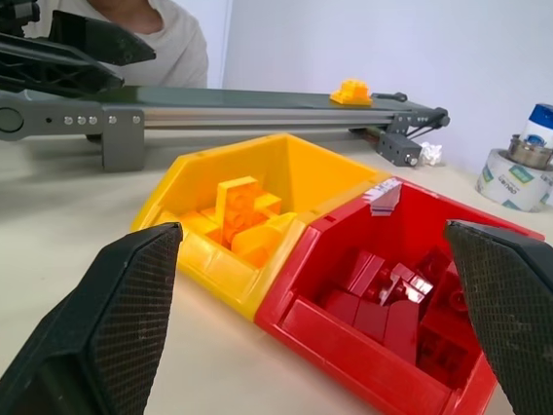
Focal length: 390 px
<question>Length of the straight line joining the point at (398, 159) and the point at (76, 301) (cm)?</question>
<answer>~59.2 cm</answer>
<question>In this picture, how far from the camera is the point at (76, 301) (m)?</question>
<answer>~0.064 m</answer>
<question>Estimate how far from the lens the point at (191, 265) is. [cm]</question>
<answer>~24.4 cm</answer>
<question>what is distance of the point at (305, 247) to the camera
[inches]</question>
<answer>~8.5 in</answer>
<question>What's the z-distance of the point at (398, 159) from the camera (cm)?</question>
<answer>~60.4 cm</answer>
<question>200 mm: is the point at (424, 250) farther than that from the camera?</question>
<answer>yes</answer>
